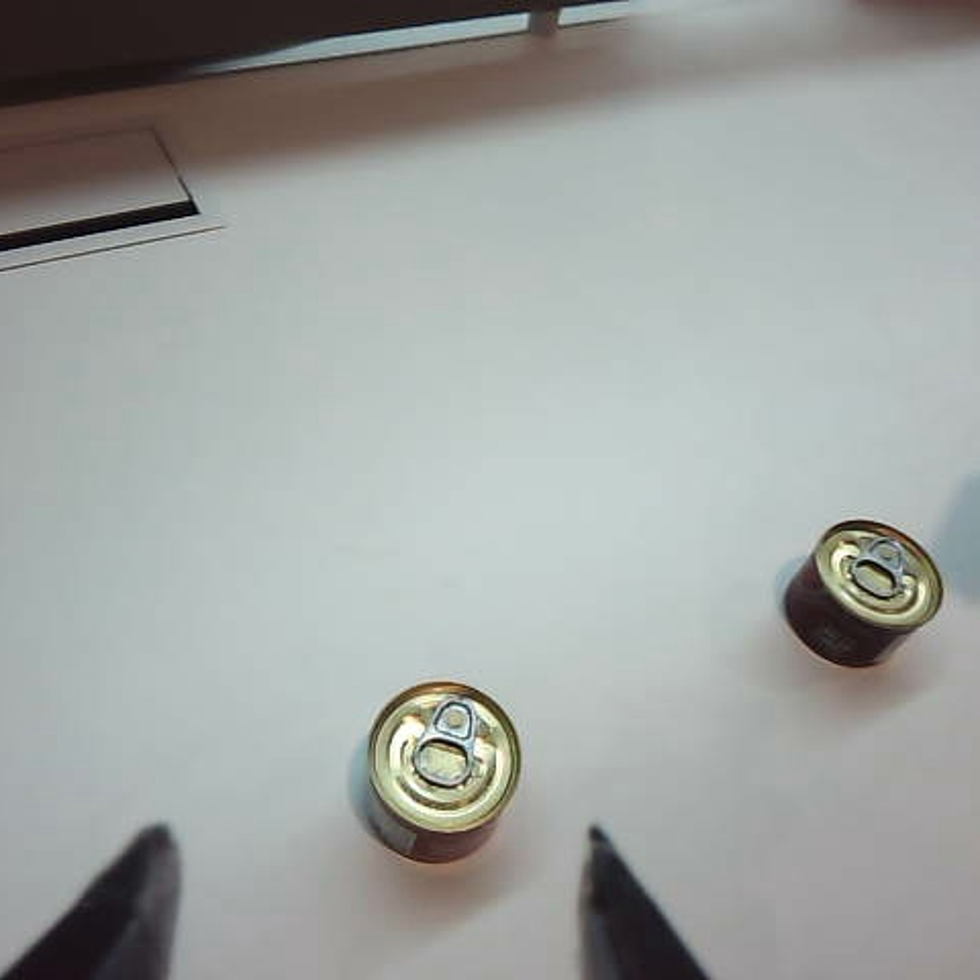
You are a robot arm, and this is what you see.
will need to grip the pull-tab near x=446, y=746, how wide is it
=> ~19 mm
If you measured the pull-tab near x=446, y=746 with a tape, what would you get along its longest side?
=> ~31 mm
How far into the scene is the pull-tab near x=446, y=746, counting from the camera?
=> ~322 mm
